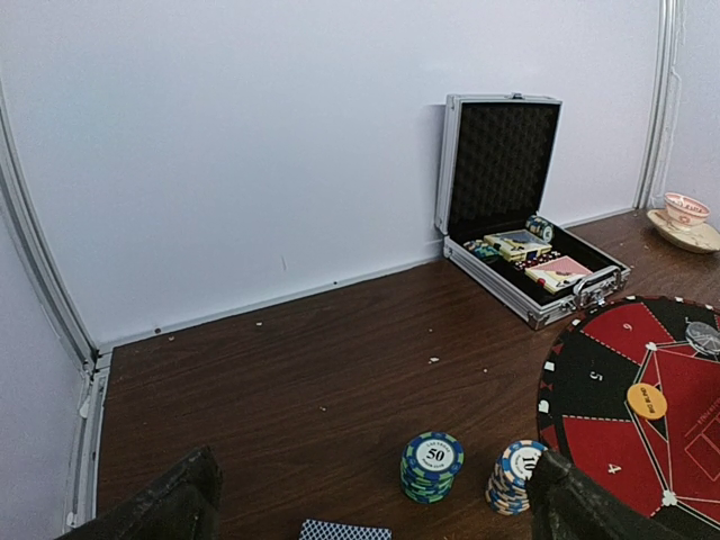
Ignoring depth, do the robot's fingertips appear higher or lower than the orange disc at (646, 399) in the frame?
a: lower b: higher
a: lower

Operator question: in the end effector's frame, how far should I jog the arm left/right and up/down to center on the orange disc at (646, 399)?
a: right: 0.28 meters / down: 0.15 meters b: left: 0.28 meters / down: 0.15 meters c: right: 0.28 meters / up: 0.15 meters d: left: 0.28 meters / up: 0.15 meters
a: right: 0.28 meters / down: 0.15 meters

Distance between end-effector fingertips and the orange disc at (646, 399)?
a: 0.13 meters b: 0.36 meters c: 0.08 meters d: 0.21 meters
b: 0.36 meters

